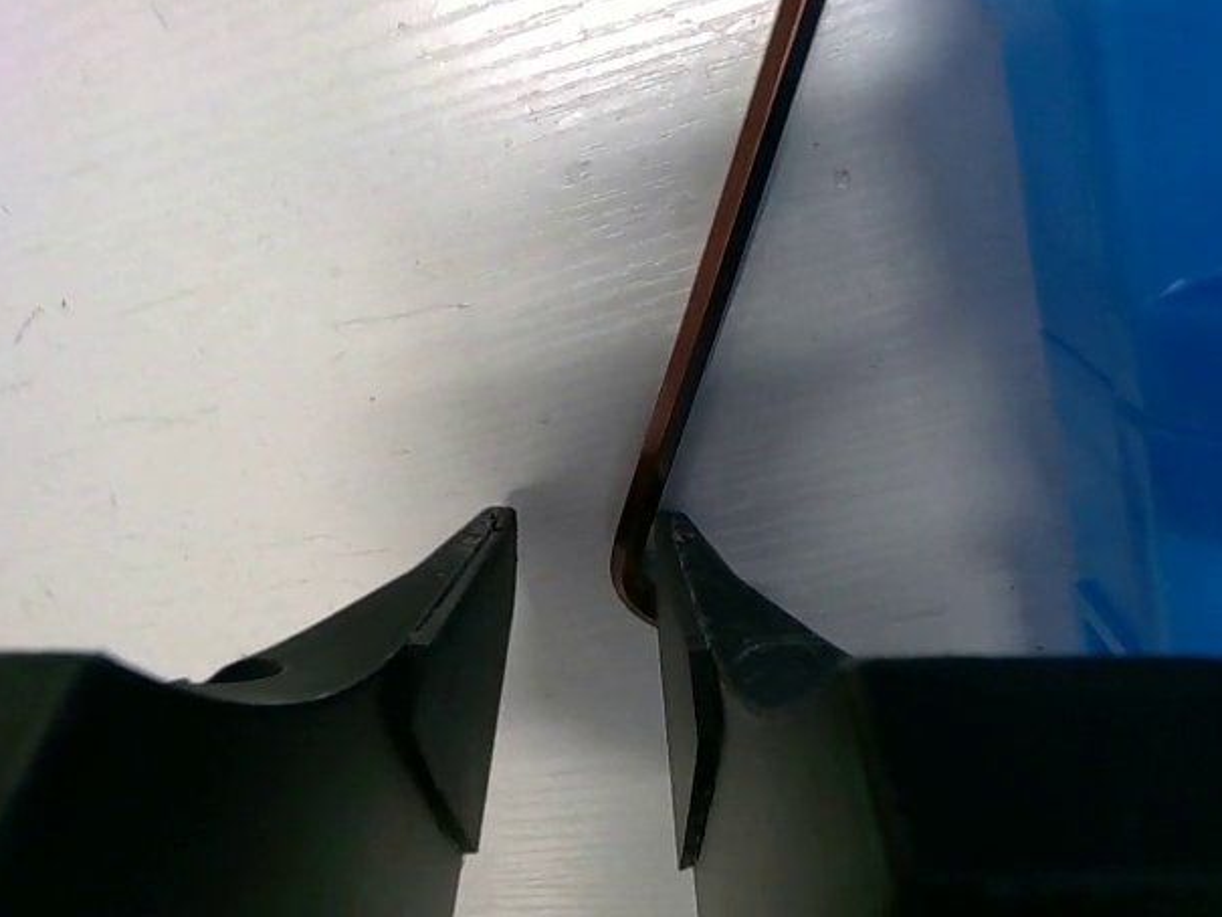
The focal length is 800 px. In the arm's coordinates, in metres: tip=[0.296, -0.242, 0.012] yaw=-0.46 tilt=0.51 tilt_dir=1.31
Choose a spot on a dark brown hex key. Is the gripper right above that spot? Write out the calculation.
Dark brown hex key: at (673, 417)
Going straight down, the gripper lands at: (584, 523)
Gap right in the image ≈ 0.017 m
Gap up in the image ≈ 0.023 m
Image right, in the arm's axes = (cos(yaw), sin(yaw)) = (cos(-0.46), sin(-0.46)) = (0.896, -0.444)
Image up, in the arm's axes = (-sin(yaw), cos(yaw)) = (0.444, 0.896)
Move = gap right × image right + gap up × image up = 0.017 × (0.896, -0.444) + 0.023 × (0.444, 0.896) = (0.025, 0.013) m
Target = tip + move = (0.296, -0.242) + (0.025, 0.013) = (0.321, -0.229) m
Distance to move = √(0.025² + 0.013²) = 0.028 m
Lined up (within 0.02 m)? 0.028 ≥ 0.02, so no
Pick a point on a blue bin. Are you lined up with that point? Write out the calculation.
Blue bin: at (1140, 67)
Going straight down, the gripper lands at: (584, 523)
Gap right in the image ≈ 0.055 m
Gap up in the image ≈ 0.076 m
Image right, in the arm's axes = (cos(yaw), sin(yaw)) = (cos(-0.46), sin(-0.46)) = (0.896, -0.444)
Image up, in the arm's axes = (-sin(yaw), cos(yaw)) = (0.444, 0.896)
Move = gap right × image right + gap up × image up = 0.055 × (0.896, -0.444) + 0.076 × (0.444, 0.896) = (0.083, 0.044) m
Target = tip + move = (0.296, -0.242) + (0.083, 0.044) = (0.379, -0.198) m
Distance to move = √(0.083² + 0.044²) = 0.094 m
Lined up (within 0.02 m)? 0.094 ≥ 0.02, so no
